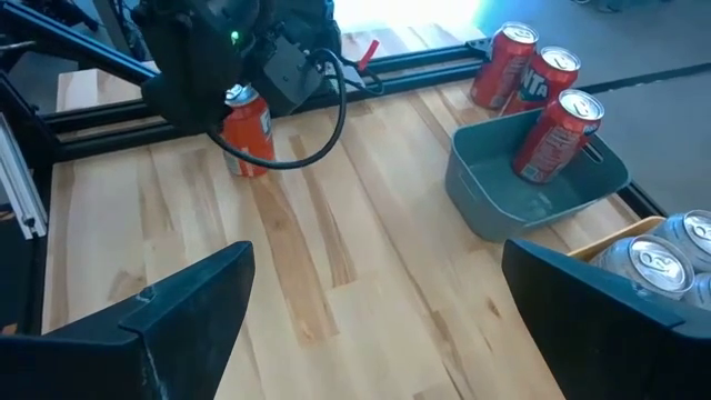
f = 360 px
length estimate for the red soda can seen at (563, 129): 12.9 centimetres.
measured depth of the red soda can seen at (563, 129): 43.2 centimetres.
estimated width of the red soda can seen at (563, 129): 6.0 centimetres.
